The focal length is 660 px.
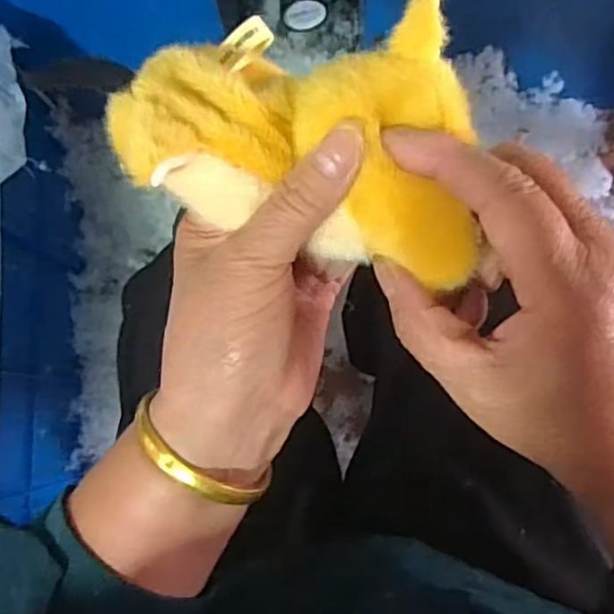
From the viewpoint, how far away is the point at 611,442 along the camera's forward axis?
22.2 centimetres

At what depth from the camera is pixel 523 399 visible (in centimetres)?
22.2

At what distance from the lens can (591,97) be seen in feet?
2.903

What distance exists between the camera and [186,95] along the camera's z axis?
232 millimetres

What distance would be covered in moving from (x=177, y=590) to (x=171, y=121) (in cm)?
19.0

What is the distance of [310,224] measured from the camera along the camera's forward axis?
9.03 inches

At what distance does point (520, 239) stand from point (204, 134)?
0.109 meters

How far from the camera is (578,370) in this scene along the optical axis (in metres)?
0.211

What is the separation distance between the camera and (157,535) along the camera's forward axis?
25.2cm

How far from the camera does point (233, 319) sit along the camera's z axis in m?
0.230

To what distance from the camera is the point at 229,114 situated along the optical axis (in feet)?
0.752

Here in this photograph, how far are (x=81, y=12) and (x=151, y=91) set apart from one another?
1.663ft

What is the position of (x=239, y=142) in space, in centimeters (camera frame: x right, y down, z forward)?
(-2.3, -5.5, 22.8)

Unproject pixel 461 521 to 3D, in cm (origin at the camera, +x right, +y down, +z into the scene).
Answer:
(9.9, 14.0, 41.9)

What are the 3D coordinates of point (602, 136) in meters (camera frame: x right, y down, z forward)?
(0.386, -0.219, 0.894)
